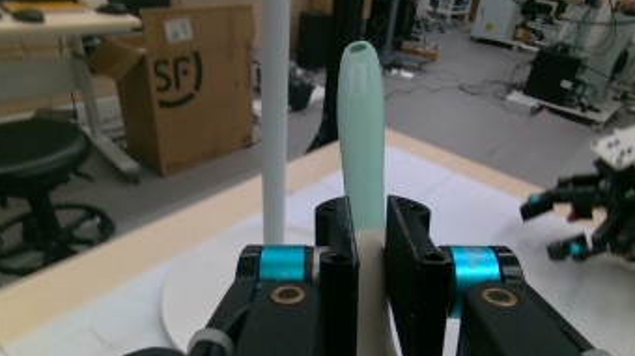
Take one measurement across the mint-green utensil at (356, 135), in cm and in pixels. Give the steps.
True size ~ 1.7 cm
Edge pixels: (339, 136), (384, 135)
Apparent size = sqrt((384 - 339)**2 + (136 - 135)**2) = 45 px
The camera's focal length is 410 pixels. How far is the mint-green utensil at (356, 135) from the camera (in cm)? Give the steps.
Distance from the camera = focal length * true size / apparent size = 410 * 1.7 / 45 = 15.5 cm
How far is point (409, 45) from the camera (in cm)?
401.6
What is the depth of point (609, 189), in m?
0.441
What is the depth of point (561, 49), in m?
2.993
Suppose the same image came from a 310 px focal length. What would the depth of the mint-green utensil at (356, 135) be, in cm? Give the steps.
Distance from the camera = focal length * true size / apparent size = 310 * 1.7 / 45 = 11.7 cm
